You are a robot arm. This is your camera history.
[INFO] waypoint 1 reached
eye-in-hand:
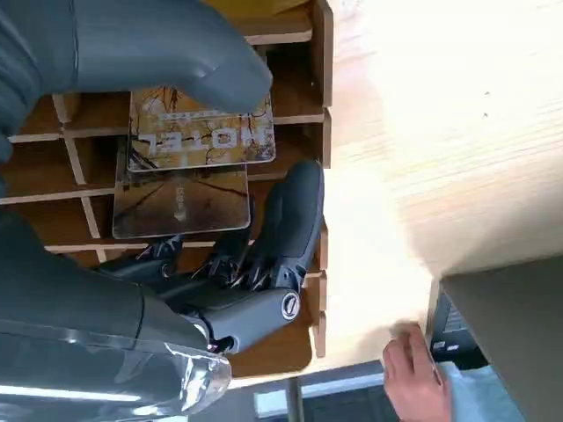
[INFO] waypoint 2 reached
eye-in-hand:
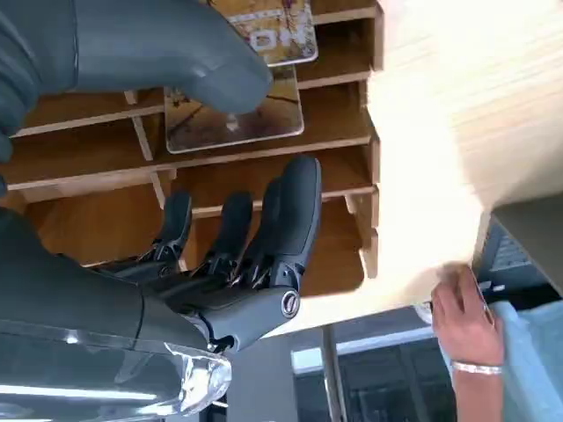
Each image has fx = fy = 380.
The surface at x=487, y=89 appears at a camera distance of two hundred eighty-one millimetres.
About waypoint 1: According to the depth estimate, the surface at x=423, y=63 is two hundred twenty-six millimetres from the camera.
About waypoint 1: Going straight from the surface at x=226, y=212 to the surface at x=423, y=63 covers one hundred fifty-five millimetres.
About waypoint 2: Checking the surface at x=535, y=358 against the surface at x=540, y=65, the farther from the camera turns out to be the surface at x=535, y=358.
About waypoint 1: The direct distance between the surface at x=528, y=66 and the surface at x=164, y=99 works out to two hundred nineteen millimetres.
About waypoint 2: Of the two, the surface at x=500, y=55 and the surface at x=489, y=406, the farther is the surface at x=489, y=406.
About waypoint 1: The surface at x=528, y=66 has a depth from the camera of two hundred thirty-six millimetres.
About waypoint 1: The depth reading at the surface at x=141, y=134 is one hundred forty millimetres.
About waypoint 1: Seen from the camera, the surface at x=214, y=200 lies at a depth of one hundred fifty-three millimetres.
